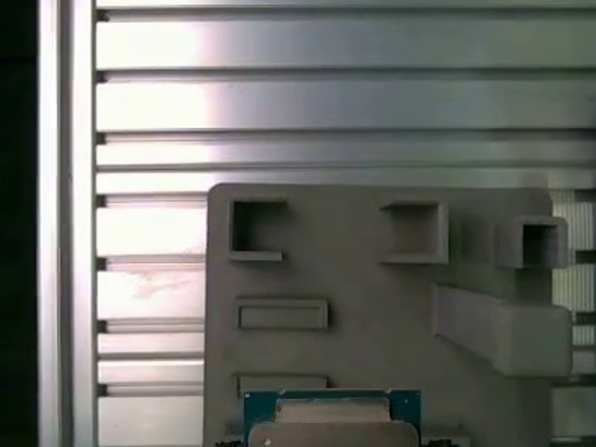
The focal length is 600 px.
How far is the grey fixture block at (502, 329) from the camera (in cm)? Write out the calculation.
Real size ≈ 2.8 cm
Edge pixels: (496, 369), (508, 300)
Apparent size = √((508 - 496)² + (369 - 300)²) = 70 px
Distance = focal length · real size / apparent size = 600 · 2.8 / 70 = 24.0 cm
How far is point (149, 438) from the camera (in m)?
0.372
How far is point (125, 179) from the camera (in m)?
0.377
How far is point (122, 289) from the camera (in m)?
0.375
